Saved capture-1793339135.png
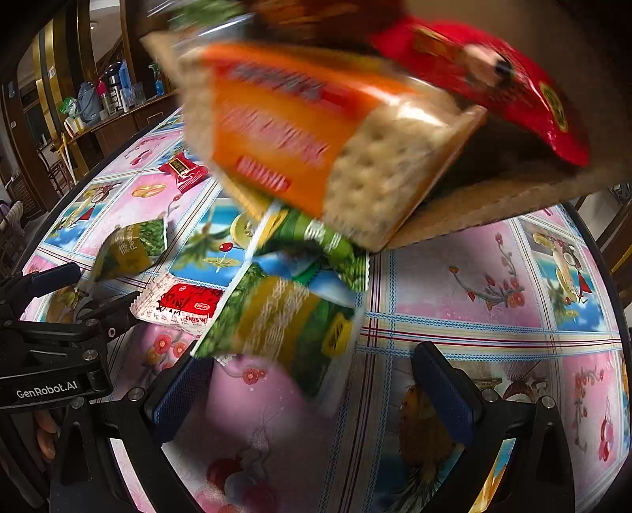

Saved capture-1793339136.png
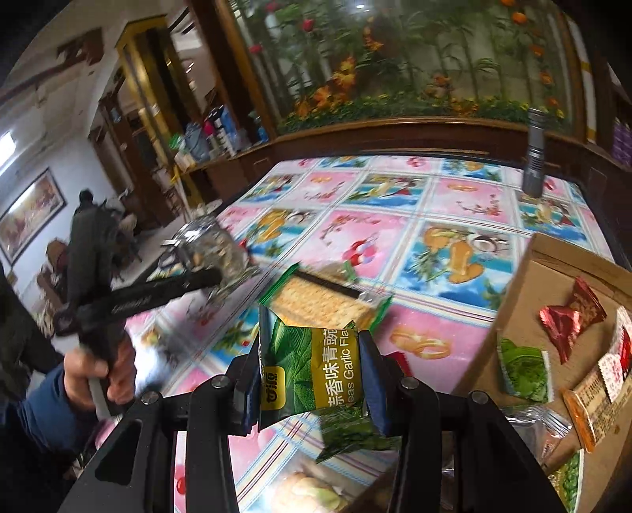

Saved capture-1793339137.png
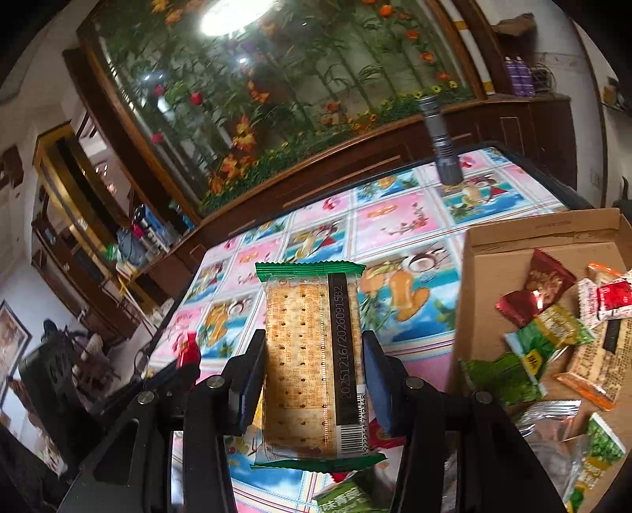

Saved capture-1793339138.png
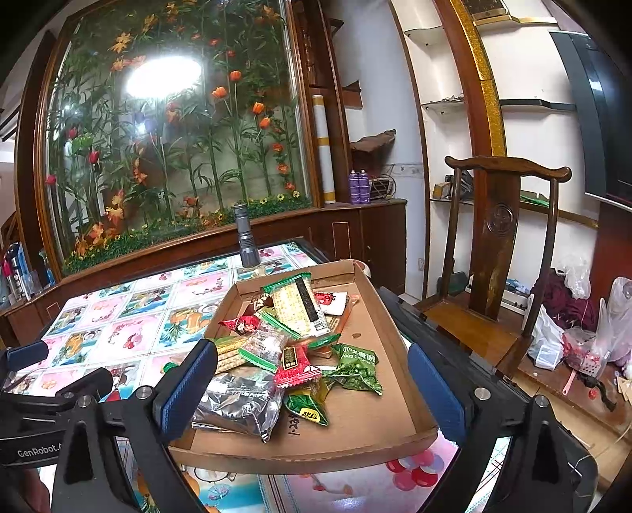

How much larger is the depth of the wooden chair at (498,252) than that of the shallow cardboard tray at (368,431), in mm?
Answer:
about 417 millimeters
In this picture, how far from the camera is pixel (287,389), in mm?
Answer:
about 180 millimeters
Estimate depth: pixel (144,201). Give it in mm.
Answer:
about 1104 millimeters
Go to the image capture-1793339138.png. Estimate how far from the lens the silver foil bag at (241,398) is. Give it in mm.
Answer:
about 156 millimeters
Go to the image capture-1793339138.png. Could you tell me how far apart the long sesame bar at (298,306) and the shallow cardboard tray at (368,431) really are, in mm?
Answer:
about 148 millimeters
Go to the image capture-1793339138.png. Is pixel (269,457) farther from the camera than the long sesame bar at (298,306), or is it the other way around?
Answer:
the long sesame bar at (298,306)
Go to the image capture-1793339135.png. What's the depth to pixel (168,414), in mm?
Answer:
about 62 millimeters
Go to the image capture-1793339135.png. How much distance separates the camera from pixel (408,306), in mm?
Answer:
about 129 millimeters
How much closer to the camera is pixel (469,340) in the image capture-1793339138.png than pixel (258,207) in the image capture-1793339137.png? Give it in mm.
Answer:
698 millimeters
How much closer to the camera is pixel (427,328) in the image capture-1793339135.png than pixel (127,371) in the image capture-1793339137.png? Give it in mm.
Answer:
1911 millimeters
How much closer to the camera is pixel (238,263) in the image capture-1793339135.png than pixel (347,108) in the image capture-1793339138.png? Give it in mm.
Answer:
1417 millimeters
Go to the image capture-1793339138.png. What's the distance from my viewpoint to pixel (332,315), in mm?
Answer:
about 281 millimeters
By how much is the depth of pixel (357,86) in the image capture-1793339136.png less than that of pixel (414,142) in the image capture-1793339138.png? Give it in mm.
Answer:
365 millimeters
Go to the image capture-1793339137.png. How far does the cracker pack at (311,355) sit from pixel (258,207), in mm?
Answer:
about 1281 millimeters
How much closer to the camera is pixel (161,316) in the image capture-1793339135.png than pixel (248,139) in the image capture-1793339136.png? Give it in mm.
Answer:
1315 millimeters
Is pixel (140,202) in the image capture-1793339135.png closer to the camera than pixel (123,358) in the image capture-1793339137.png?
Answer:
yes
